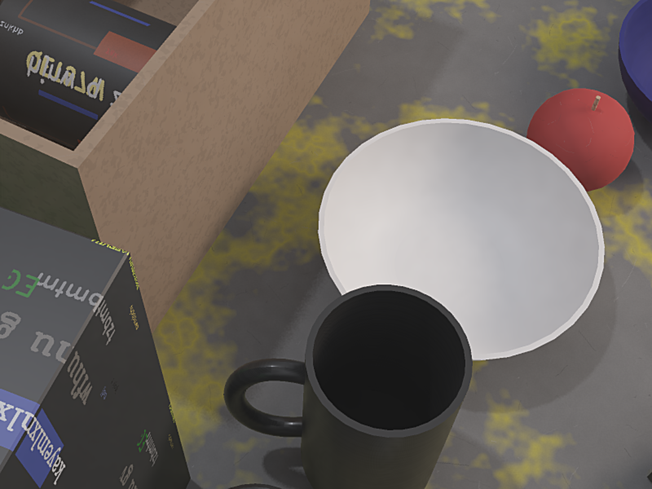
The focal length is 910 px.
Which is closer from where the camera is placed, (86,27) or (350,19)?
(86,27)

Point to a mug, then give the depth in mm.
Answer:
(375, 383), 479 mm

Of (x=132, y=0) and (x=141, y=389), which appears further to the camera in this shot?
(x=132, y=0)

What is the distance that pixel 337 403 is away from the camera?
1.585ft

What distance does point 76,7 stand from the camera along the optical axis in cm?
50.8

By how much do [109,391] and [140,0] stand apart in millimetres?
406

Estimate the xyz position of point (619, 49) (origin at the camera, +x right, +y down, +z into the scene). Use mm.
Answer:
(183, -122, 570)

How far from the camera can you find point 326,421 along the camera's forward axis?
1.235ft

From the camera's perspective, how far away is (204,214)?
505mm

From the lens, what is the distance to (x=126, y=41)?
49.5 centimetres

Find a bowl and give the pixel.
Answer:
(467, 230)

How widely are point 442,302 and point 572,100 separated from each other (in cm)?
14.2

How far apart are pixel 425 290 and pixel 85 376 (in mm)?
279

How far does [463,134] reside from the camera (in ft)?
1.774

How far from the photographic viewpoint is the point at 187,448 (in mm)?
471

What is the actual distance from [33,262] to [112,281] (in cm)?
2.5

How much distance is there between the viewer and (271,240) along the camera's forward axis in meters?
0.541

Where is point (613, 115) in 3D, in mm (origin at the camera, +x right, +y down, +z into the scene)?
(166, -75, 529)

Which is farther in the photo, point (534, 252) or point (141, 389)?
point (534, 252)
